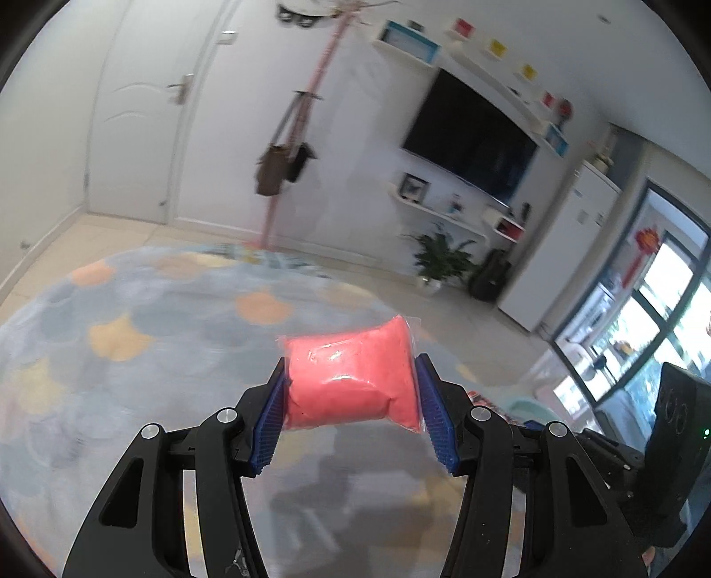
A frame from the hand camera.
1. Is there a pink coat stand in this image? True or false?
True.
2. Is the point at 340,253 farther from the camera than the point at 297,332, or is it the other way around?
The point at 340,253 lies farther out.
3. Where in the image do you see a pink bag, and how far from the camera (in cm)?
350,378, 10 centimeters
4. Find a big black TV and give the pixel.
470,138
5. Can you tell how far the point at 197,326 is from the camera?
The camera is 21 centimeters from the point at 197,326.
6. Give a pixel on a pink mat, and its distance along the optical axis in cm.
I can't see the pink mat here.
